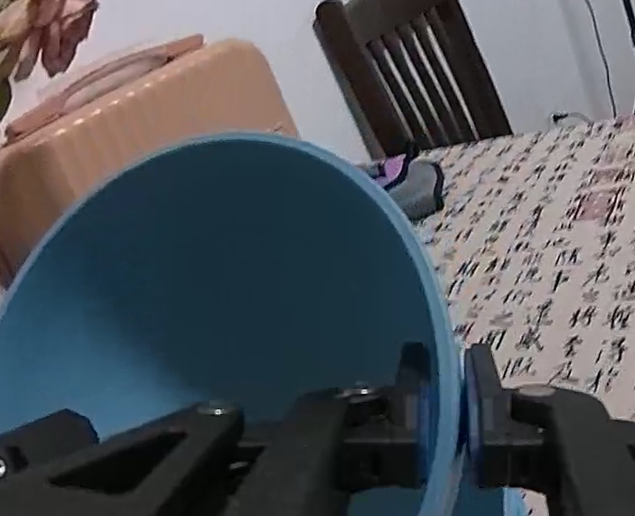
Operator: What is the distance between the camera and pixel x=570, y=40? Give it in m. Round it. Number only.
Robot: 1.87
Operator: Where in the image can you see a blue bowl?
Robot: x=207, y=289
